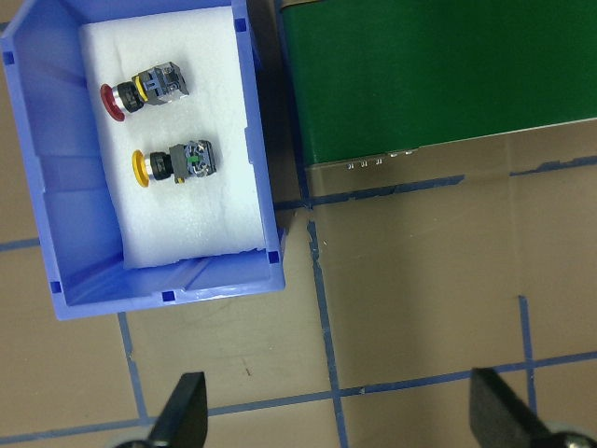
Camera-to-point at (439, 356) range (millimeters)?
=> 526mm.
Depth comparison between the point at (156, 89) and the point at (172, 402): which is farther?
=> The point at (156, 89).
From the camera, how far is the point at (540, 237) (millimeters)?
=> 508mm.
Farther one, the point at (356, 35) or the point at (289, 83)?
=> The point at (289, 83).
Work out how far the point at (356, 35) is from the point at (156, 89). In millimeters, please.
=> 200mm.
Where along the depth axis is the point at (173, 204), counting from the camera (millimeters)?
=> 467mm.
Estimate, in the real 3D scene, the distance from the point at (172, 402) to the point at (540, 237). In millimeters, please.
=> 501mm.
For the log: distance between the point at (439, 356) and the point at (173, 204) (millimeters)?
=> 360mm.
